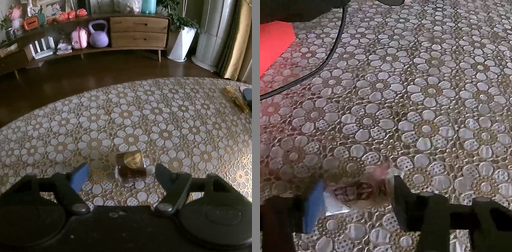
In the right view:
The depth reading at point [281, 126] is 219 millimeters.
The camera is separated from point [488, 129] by 203 millimeters.
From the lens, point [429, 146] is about 197 millimeters away.
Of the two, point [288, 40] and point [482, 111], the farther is point [288, 40].
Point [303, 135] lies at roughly 211 millimeters from the camera.
